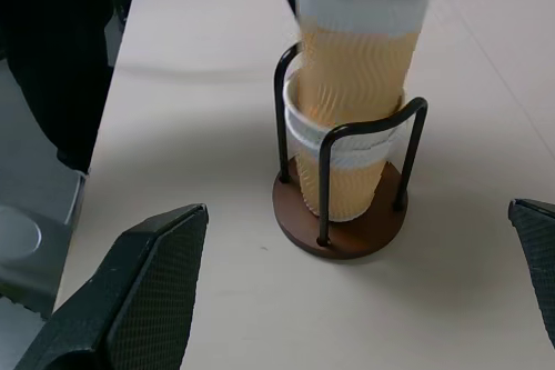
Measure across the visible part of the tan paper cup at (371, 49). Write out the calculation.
Actual span ≈ 5.6 cm
Opposite edges: (304, 51), (413, 49)
Apparent span = sqrt((413 - 304)^2 + (51 - 49)^2) = 109 px
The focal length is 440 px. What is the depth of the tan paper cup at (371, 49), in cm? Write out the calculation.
Depth = focal length * actual span / apparent span = 440 * 5.6 / 109 = 22.6 cm
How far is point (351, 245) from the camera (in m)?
0.30
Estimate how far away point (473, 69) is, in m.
0.45
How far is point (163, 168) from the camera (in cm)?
35.6
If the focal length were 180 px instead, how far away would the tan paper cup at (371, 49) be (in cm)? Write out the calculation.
Depth = focal length * actual span / apparent span = 180 * 5.6 / 109 = 9.2 cm
